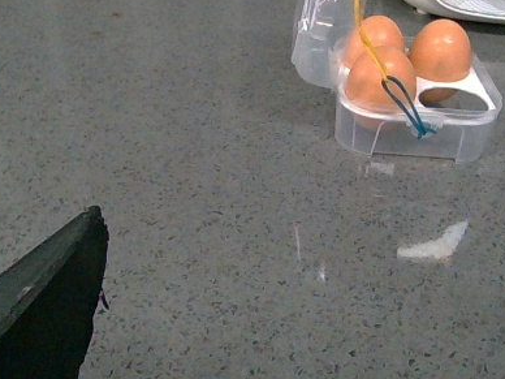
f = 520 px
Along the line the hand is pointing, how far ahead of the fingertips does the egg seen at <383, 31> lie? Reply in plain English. Along where the gripper points, the separation between its tips and the egg seen at <383, 31> is 24.4 centimetres.
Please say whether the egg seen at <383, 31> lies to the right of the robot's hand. yes
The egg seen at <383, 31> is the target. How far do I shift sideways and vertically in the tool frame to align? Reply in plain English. Aligning the claw with the egg seen at <383, 31> in the gripper's frame takes 6.5 centimetres to the right and 5.2 centimetres down.
